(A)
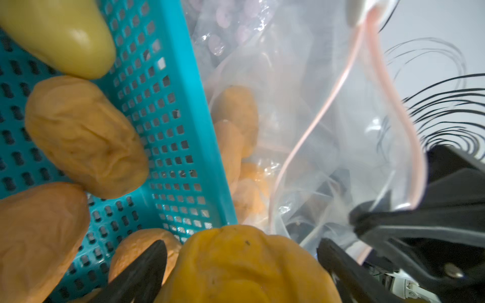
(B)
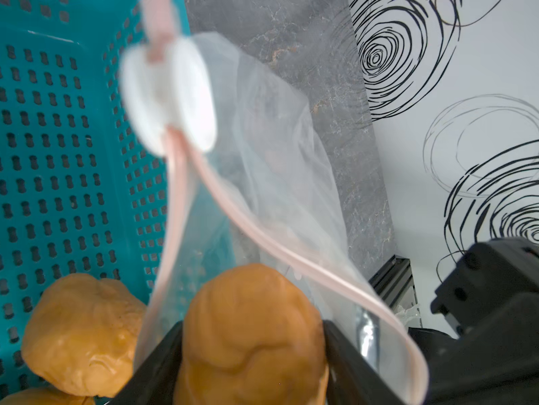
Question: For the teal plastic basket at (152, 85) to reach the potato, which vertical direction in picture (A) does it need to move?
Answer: down

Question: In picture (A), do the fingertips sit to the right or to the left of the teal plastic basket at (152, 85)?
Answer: right

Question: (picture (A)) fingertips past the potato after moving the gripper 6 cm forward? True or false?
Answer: true

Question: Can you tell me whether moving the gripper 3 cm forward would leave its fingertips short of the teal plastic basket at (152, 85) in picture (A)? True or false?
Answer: true

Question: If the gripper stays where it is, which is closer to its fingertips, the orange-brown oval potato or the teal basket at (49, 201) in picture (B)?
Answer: the orange-brown oval potato

